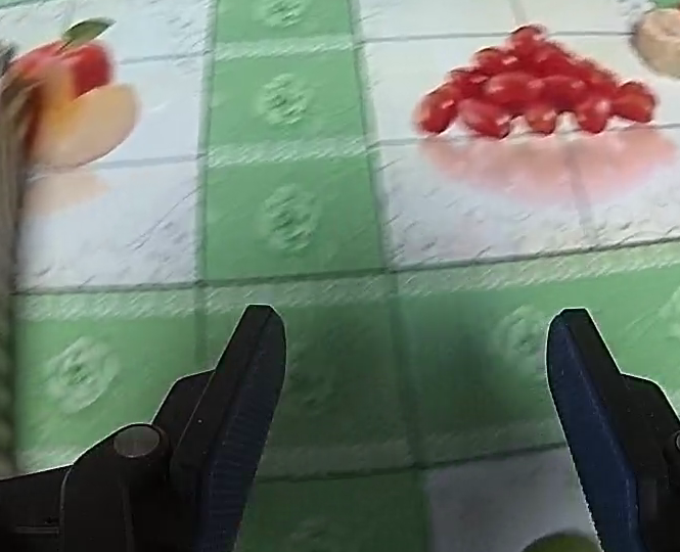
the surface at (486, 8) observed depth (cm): 23.8
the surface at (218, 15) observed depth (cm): 23.9
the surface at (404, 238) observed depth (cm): 19.8
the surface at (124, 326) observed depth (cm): 18.8
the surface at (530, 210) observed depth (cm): 20.1
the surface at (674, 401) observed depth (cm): 17.2
